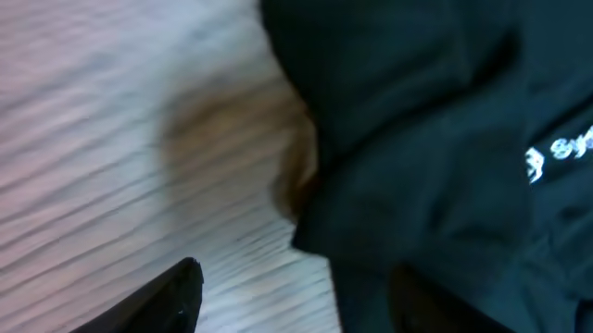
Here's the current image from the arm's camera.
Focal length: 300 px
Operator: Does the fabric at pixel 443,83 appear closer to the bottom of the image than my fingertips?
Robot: No.
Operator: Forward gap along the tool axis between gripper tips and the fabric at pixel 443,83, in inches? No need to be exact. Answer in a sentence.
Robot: Ignoring sideways offset, the fabric at pixel 443,83 is ahead of the fingertips along the gripper's pointing direction by 2 inches.
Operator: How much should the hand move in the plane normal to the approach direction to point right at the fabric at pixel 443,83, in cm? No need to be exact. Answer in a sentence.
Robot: To center the fabric at pixel 443,83 on the tool axis, the gripper moves 6 centimetres to the right and 5 centimetres up.
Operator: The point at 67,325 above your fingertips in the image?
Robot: No.
